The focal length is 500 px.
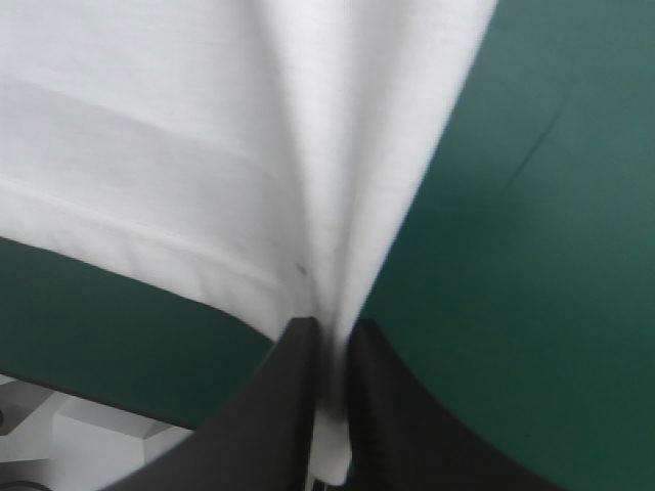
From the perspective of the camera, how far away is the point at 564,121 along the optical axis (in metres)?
0.146

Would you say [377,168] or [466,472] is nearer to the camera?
[466,472]

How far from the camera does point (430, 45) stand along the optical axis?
0.139m

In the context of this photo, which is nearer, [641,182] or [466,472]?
[466,472]

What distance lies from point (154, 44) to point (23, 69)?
43 millimetres

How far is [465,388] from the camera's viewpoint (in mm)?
175

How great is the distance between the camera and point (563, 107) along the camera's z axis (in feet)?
0.474

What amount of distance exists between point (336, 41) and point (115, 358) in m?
0.136

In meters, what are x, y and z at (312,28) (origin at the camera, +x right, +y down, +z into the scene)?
(-0.004, -0.054, 0.142)

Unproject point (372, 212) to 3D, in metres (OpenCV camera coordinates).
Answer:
(0.014, -0.003, 0.152)

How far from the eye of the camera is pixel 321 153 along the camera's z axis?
148mm

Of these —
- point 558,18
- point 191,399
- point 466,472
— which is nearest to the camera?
point 466,472

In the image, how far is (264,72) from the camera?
14.9cm

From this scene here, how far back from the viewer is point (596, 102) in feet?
0.470

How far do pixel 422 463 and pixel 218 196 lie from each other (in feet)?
0.389

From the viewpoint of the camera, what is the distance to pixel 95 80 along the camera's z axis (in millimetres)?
156

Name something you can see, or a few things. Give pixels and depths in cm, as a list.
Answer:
- cloth (205, 133): 15.9 cm

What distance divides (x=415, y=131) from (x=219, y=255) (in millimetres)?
77
